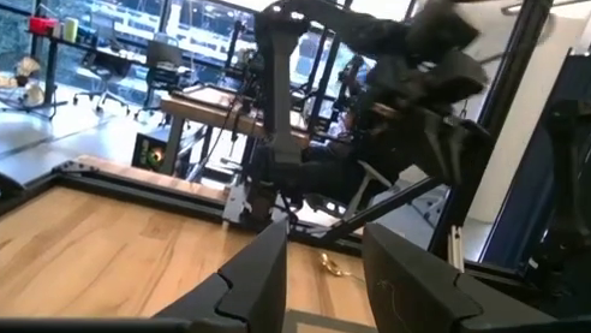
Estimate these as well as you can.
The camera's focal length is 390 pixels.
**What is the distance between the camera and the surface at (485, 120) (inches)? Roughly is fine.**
Around 28 inches

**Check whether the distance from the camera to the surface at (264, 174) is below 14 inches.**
No

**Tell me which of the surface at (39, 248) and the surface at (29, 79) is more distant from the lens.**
The surface at (29, 79)

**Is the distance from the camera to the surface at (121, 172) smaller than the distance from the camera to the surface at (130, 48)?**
Yes

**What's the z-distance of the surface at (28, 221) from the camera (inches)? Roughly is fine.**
Around 22 inches

